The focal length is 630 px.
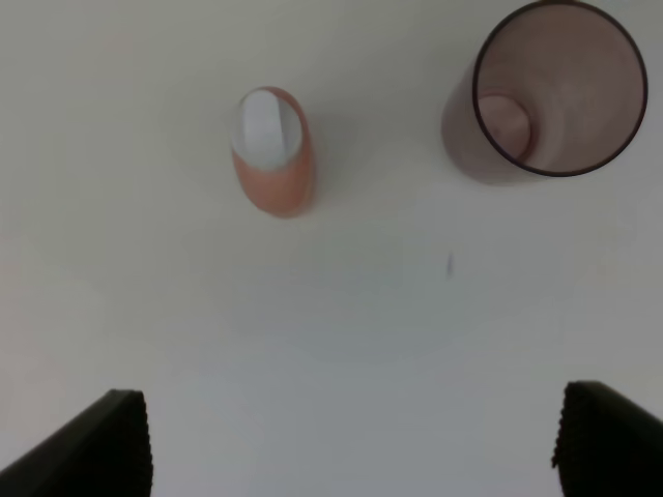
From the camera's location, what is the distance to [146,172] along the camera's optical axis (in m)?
0.349

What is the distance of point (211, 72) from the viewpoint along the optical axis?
0.348 m

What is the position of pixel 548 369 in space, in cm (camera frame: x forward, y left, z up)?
(35.1, -12.1, -6.8)

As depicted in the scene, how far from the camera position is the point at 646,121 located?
349mm

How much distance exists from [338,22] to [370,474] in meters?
0.250

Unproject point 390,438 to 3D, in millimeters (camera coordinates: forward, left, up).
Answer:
(351, -33, -107)

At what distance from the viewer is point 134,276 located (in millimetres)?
350

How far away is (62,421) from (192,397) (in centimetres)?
7.2

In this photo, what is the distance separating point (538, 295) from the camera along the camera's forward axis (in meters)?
0.350

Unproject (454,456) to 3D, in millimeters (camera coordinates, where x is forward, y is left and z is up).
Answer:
(351, -69, -117)

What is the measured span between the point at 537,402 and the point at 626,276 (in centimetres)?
8.5

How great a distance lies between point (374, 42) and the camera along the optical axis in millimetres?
348

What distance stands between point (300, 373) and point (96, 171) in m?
0.158

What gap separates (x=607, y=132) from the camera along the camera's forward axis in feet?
0.871

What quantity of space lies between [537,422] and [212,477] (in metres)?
0.182

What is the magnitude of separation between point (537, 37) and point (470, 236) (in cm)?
11.5

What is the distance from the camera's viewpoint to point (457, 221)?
1.147 ft

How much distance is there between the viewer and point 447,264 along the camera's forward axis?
35.0cm
